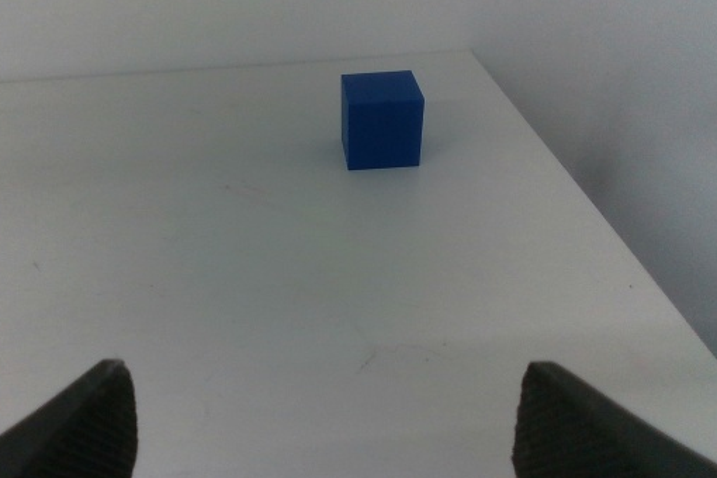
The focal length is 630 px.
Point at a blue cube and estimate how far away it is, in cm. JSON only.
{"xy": [383, 100], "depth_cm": 42.1}
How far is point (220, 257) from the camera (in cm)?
37.5
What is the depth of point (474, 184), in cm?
42.5
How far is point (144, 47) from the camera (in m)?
0.615
